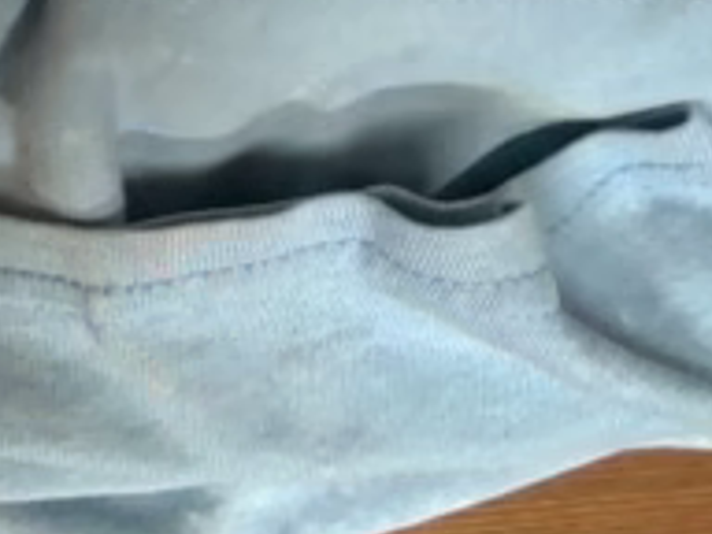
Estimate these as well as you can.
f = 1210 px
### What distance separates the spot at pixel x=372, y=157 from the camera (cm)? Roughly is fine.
I'd say 17 cm.

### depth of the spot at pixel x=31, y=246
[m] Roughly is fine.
Depth: 0.15 m.

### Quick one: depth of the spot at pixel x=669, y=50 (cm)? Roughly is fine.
Depth: 16 cm.

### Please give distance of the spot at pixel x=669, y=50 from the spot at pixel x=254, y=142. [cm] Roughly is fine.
~5 cm

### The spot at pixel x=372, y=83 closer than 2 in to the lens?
No

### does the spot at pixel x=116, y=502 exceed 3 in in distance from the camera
Yes

